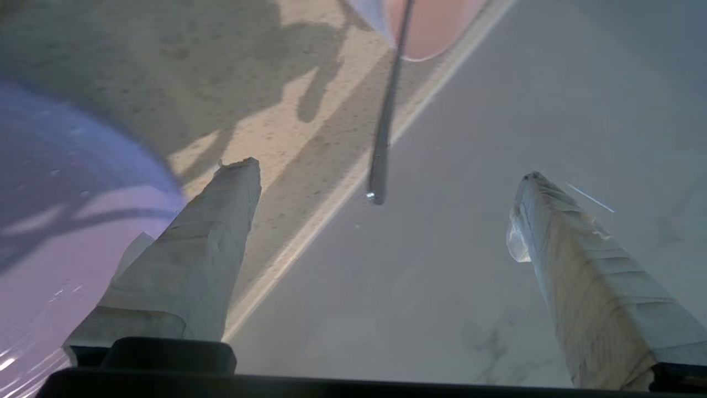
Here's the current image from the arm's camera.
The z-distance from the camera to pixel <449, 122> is 26 centimeters.
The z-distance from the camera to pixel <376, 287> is 24 centimeters.
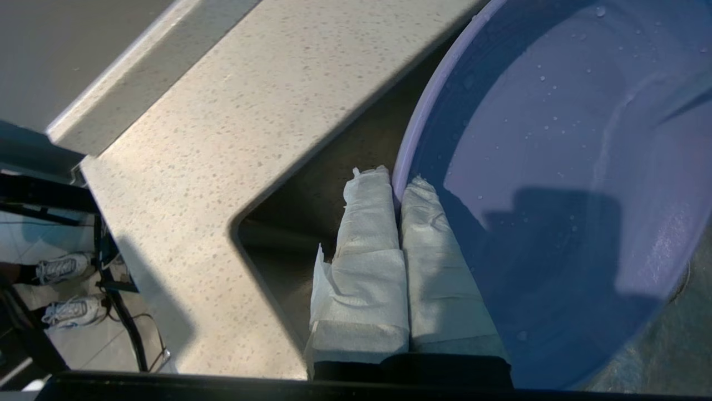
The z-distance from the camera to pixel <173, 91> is 33 centimeters.
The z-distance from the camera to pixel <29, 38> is 26 centimeters.
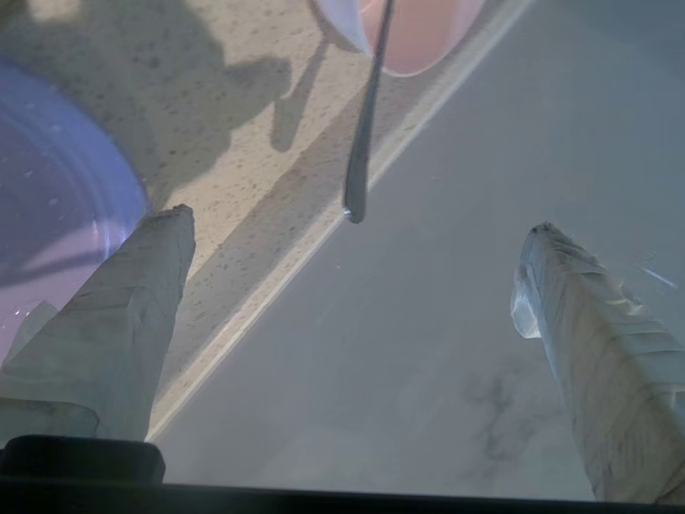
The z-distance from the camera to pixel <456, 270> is 27 centimeters.
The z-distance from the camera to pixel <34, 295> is 19 centimeters.
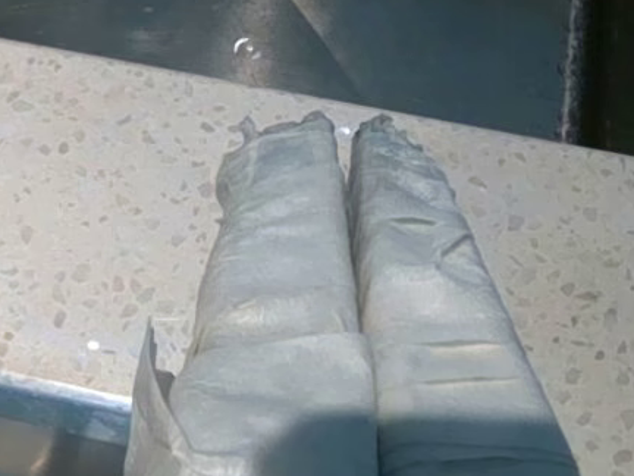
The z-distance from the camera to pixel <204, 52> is 54 centimeters.
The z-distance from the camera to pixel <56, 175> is 25 centimeters.
